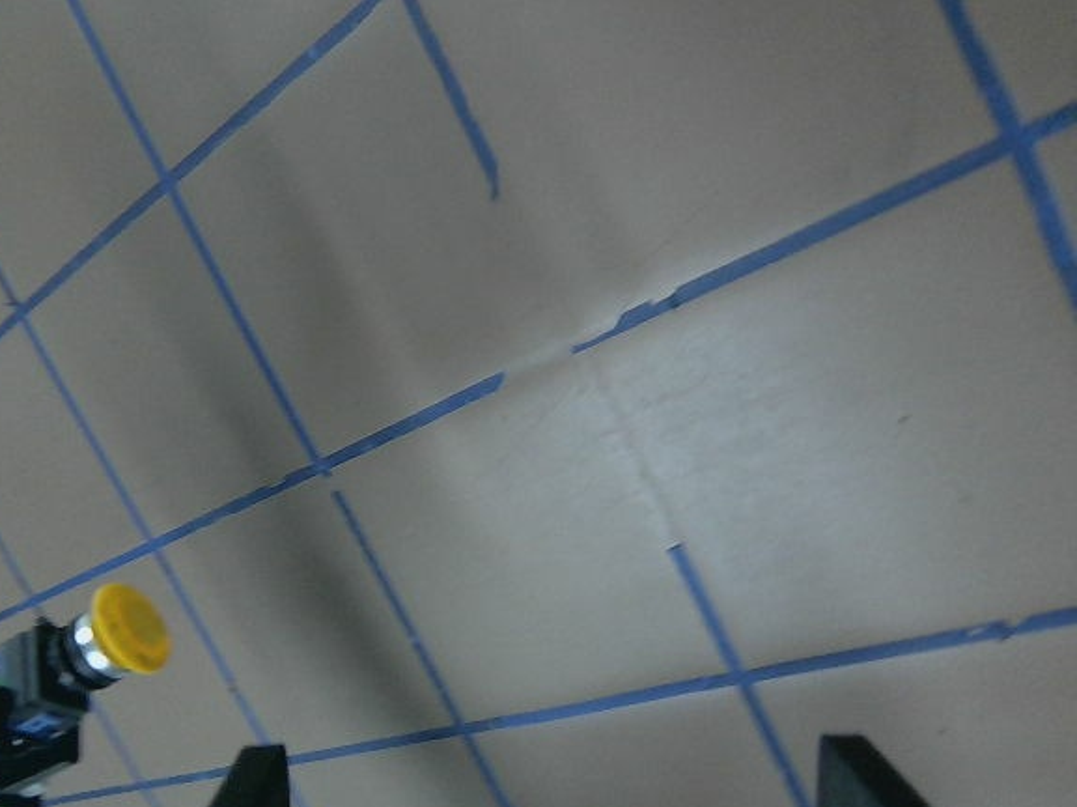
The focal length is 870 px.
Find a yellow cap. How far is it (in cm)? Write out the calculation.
Pixel: (125, 619)
Opposite edges: (112, 584), (146, 673)
Apparent size = √((146 − 112)² + (673 − 584)²) = 95 px
Physical size ≈ 4.5 cm
Distance from the camera = focal length × physical size / apparent size = 870 × 4.5 / 95 = 41.2 cm
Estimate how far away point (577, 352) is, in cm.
53.6
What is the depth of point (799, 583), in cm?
51.8
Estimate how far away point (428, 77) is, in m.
0.522
